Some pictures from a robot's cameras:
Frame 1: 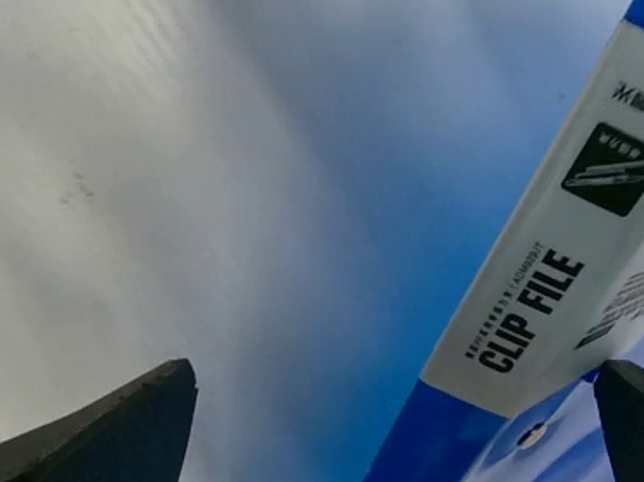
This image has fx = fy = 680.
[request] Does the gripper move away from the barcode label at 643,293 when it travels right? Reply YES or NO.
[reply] NO.
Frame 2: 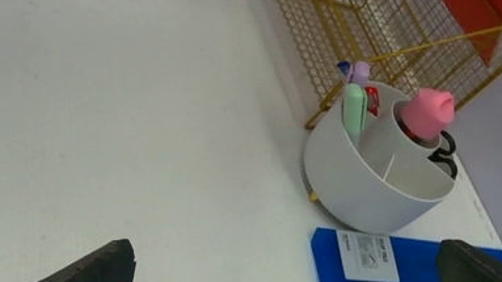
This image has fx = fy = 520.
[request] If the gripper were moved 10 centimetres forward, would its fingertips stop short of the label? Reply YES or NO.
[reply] YES.
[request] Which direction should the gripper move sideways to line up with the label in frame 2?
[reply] Right.
